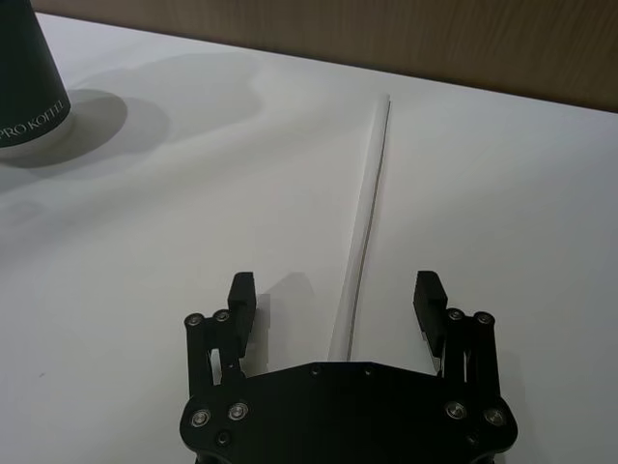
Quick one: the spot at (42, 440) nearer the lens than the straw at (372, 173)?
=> Yep.
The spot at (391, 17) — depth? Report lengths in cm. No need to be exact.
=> It's about 28 cm away.
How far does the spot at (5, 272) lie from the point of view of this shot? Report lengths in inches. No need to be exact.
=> 8 in from the camera.
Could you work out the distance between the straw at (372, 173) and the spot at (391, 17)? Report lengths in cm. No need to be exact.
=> Estimated: 13 cm.
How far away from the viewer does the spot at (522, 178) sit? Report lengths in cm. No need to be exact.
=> Estimated at 25 cm.
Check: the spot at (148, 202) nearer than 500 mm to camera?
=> Yep.
